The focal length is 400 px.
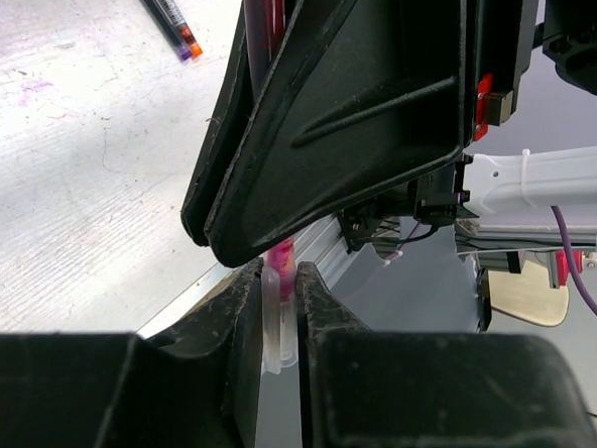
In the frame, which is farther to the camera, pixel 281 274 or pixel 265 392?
pixel 265 392

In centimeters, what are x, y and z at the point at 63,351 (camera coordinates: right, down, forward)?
(-2.0, 1.1, 3.4)

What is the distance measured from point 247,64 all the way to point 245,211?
1.57 inches

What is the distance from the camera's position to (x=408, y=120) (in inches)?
4.76

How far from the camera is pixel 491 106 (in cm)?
11.6

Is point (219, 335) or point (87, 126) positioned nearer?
point (219, 335)

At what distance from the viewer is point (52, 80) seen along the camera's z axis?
0.892 feet

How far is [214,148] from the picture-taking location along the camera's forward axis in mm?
104

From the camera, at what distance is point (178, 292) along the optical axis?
0.347 metres

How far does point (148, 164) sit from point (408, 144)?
0.849ft

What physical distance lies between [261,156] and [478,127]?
0.235 feet

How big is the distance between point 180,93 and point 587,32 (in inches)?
11.50

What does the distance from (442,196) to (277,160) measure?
1.385 ft

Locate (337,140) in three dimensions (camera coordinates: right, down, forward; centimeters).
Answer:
(1.0, -2.2, 10.6)

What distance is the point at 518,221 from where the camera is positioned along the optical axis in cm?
76.4

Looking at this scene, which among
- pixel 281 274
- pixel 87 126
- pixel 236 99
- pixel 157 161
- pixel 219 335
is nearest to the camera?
pixel 219 335

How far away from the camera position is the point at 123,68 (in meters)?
0.309

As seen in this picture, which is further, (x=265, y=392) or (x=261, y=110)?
(x=265, y=392)

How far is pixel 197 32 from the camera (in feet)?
1.180

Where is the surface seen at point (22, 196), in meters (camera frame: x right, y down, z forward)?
(-0.183, -0.018, 0.259)

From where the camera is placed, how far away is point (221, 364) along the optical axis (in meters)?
0.065

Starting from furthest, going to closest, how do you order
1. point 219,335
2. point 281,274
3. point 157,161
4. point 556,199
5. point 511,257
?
point 511,257 → point 556,199 → point 157,161 → point 281,274 → point 219,335

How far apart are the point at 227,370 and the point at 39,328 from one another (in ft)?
0.854
